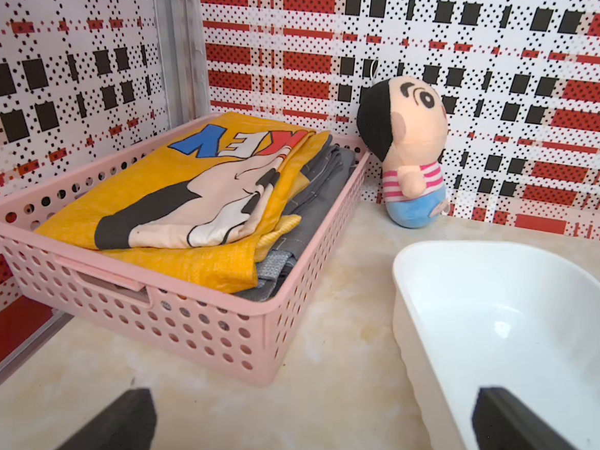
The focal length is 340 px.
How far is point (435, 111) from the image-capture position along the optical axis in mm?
375

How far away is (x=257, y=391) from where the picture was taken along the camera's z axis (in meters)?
0.25

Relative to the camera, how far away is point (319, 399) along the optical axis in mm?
248

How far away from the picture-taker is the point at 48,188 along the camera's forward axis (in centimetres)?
32.0

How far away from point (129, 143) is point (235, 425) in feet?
1.12

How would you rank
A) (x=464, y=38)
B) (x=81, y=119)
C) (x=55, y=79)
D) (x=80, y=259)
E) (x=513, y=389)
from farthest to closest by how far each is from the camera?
(x=464, y=38)
(x=81, y=119)
(x=55, y=79)
(x=513, y=389)
(x=80, y=259)

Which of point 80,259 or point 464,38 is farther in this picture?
point 464,38

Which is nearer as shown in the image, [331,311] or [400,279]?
[400,279]

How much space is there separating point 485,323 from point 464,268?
0.182 feet

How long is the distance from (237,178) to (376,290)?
173mm

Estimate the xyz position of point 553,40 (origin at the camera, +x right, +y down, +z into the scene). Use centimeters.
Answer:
(30.3, -20.7, 39.4)

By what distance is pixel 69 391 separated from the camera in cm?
24.8

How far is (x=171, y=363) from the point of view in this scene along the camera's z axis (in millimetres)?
269

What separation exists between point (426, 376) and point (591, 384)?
155 millimetres

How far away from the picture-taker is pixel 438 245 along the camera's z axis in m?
0.29

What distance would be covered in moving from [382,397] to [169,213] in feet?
0.71

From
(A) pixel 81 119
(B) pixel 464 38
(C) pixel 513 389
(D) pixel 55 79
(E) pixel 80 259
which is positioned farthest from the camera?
(B) pixel 464 38

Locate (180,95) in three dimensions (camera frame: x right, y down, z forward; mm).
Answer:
(-162, -167, 474)

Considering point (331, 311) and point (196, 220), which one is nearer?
point (196, 220)

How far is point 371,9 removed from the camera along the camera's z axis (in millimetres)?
420

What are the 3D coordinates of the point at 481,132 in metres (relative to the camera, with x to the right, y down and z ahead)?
(0.251, -0.120, 0.465)

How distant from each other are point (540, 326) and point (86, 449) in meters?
0.35

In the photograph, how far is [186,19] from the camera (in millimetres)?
442
